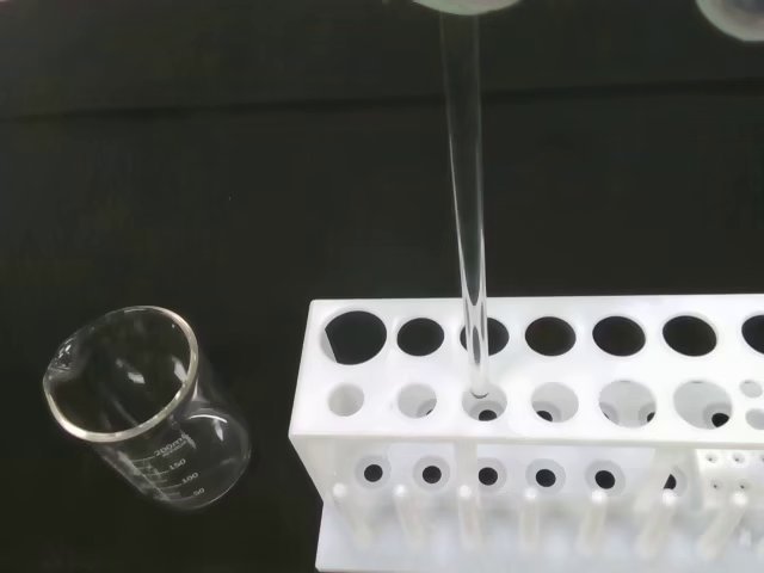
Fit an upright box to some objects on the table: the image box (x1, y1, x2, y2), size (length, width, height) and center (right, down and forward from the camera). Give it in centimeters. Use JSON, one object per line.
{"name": "clear glass beaker", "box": [43, 307, 251, 510], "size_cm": [6.8, 6.7, 9.6], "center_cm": [-11.0, 6.5, 36.7]}

